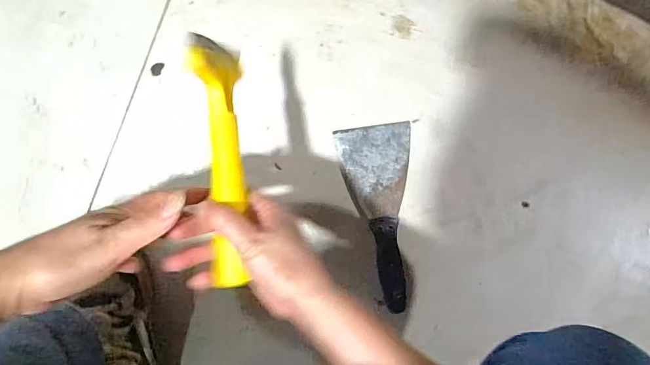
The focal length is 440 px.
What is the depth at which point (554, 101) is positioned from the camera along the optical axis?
576 mm

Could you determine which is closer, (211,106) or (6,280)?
(6,280)

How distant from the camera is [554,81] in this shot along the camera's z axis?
573 millimetres

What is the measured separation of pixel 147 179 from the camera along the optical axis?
21.67 inches

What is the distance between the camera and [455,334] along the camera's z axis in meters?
0.60

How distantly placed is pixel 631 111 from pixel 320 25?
0.42 metres

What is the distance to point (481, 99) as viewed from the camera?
0.57 m

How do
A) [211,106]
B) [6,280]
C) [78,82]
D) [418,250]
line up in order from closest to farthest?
[6,280]
[211,106]
[78,82]
[418,250]

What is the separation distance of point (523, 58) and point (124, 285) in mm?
562

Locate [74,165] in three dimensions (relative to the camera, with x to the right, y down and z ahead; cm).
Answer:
(-30.7, -2.1, 54.0)

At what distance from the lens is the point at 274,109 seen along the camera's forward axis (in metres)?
0.55

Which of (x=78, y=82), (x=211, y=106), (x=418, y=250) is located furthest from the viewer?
(x=418, y=250)

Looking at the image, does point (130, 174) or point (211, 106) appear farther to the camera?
point (130, 174)

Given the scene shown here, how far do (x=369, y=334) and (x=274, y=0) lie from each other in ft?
1.33

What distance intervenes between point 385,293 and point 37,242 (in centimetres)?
40.2

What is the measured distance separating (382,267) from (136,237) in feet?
1.12

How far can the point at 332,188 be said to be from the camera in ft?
1.84

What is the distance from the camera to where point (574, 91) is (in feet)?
1.89

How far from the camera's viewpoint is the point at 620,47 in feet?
1.84

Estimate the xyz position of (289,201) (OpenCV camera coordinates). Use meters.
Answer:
(-0.044, 0.024, 0.557)

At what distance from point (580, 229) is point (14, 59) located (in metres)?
0.74

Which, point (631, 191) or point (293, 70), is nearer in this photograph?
point (293, 70)

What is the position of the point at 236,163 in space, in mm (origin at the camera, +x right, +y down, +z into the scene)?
(-69, -15, 345)
